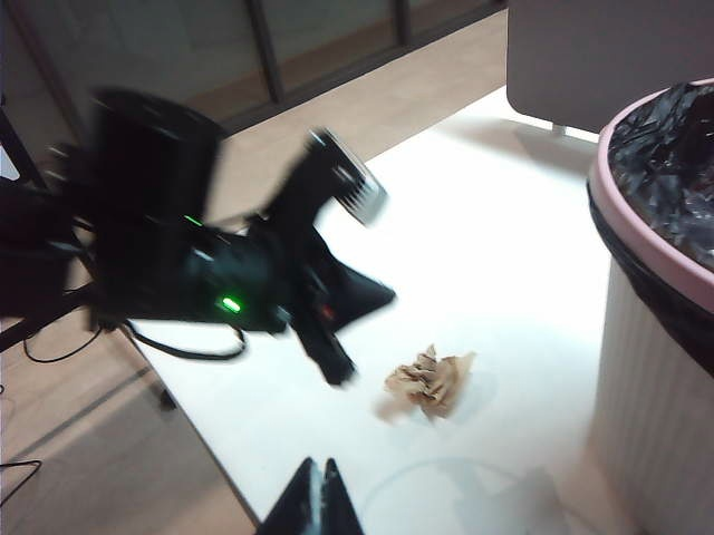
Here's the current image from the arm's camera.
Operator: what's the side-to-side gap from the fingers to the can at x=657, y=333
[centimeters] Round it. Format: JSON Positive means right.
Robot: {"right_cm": 16}
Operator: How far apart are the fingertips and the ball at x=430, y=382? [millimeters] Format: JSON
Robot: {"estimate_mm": 388}
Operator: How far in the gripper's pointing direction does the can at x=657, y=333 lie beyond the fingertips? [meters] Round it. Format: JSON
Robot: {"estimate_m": 0.14}
